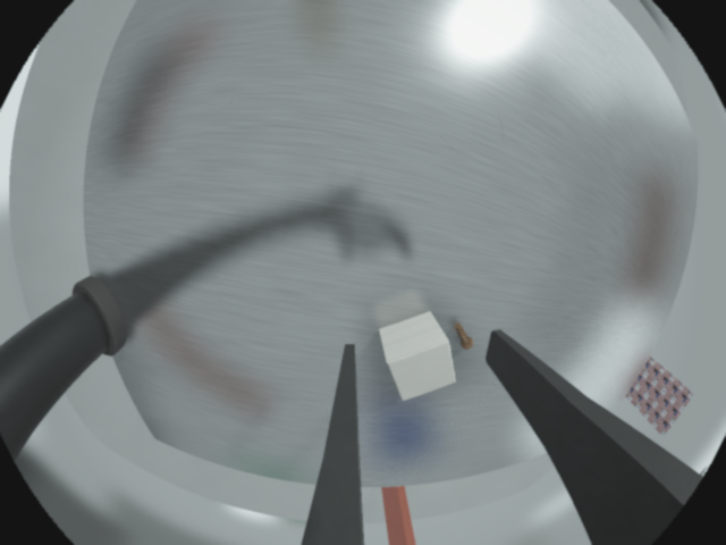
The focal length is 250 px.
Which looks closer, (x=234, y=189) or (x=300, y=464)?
(x=234, y=189)

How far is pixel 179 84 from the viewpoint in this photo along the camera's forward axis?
0.351 ft

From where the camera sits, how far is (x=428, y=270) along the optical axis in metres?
0.167

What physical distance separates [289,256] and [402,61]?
0.151 metres

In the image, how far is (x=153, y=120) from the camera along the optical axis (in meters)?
0.113

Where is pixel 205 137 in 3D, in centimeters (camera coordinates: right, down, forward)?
(-10.6, -9.1, 12.5)

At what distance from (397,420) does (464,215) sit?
0.668 feet

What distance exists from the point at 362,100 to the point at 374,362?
0.624 feet

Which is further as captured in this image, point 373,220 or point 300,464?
point 300,464

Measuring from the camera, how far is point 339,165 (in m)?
0.140

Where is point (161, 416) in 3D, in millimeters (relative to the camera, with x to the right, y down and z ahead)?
(-271, 193, 213)

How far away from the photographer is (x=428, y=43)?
0.370 ft

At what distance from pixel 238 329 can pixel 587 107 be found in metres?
0.371

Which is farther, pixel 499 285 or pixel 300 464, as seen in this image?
pixel 300 464

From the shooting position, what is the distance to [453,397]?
8.44 inches

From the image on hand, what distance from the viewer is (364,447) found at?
0.770ft

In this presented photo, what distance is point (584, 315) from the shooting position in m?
0.199

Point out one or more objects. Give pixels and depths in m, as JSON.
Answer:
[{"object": "cube", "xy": [418, 355], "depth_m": 0.142}, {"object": "bolt", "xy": [465, 340], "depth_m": 0.181}]
